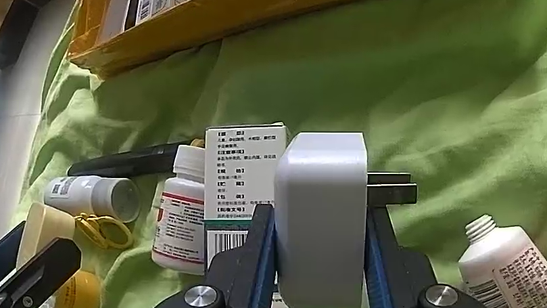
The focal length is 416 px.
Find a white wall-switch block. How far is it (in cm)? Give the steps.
Position in the image: (322, 218)
Edges: (275, 222), (365, 222)
Apparent size = 365 - 275 = 90 px
Physical size ≈ 2.3 cm
Distance from the camera = focal length × physical size / apparent size = 416 × 2.3 / 90 = 10.6 cm
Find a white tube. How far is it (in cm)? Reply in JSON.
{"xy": [514, 272], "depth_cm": 10.8}
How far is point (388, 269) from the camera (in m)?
0.088
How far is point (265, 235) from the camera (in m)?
0.102
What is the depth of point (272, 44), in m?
0.205
